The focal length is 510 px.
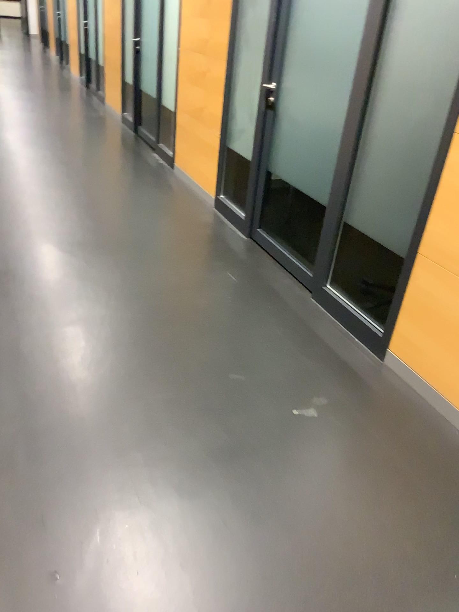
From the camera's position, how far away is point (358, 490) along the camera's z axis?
5.80 ft

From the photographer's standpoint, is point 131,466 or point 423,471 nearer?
point 131,466

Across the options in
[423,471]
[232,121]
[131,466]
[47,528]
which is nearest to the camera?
[47,528]

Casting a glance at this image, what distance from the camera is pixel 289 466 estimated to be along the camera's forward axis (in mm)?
1829

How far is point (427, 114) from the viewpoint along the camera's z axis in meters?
2.07

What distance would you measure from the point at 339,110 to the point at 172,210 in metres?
1.68

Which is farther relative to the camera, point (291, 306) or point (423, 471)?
point (291, 306)

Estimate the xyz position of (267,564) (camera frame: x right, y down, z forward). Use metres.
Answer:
(0.12, 0.78, 1.49)

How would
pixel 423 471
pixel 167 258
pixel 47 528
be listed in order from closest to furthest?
pixel 47 528, pixel 423 471, pixel 167 258

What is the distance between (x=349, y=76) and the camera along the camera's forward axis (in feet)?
8.30

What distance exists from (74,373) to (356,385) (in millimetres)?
1244

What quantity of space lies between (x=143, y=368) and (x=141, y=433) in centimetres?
39

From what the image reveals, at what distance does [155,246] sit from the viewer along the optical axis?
3.38 metres

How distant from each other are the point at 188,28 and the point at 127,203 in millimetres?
1493

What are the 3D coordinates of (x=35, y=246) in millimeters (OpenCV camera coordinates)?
(-1207, -333, 3184)

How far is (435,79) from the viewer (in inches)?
79.4

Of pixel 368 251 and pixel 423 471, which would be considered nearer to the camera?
pixel 423 471

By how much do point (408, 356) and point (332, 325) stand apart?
0.47m

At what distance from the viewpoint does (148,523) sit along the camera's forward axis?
1565 mm

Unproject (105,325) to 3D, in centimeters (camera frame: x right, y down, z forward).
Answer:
(-60, 13, 249)

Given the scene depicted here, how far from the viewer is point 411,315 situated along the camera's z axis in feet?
7.52

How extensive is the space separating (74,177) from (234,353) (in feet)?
9.06

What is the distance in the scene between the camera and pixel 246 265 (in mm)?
3277
